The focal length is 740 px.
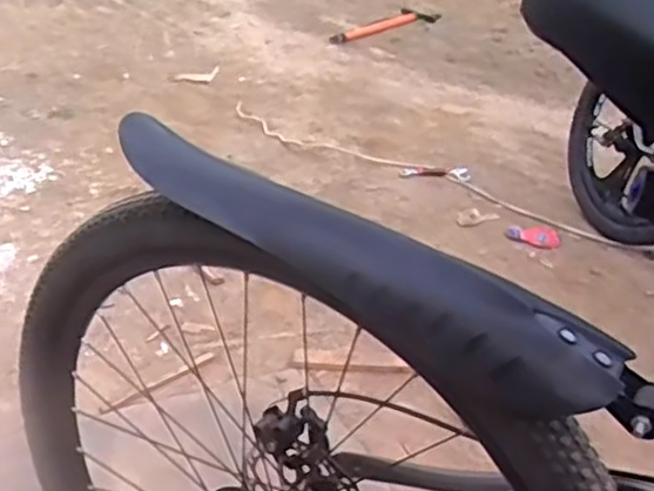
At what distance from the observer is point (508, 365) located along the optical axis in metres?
0.42

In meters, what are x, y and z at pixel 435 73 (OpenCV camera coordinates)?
(0.386, -0.614, 2.632)

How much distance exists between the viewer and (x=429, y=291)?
17.30 inches

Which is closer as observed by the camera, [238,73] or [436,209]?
[436,209]

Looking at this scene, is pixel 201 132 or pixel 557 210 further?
pixel 201 132

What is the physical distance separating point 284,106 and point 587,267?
115.3 cm

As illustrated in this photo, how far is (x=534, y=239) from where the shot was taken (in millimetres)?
1663

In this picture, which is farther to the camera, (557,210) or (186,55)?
(186,55)

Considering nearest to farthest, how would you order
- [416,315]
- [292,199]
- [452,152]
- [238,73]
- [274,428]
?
[416,315] → [292,199] → [274,428] → [452,152] → [238,73]

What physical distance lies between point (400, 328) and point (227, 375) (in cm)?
89.7

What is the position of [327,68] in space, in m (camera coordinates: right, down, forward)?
(0.000, -0.651, 2.725)

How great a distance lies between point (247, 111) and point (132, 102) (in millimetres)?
350

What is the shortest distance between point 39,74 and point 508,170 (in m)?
1.63

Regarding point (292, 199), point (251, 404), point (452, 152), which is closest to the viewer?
point (292, 199)

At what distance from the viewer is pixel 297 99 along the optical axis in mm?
2411

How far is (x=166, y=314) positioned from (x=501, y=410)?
101.3cm

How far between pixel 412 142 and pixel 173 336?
1.06 meters

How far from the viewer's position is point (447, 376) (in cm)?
45.8

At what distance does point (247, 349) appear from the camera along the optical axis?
136.1 cm

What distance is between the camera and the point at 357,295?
468mm

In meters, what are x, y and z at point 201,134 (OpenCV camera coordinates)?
(-0.368, -0.325, 2.176)

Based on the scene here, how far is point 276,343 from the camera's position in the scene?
1.34 metres

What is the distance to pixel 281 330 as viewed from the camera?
4.399 ft
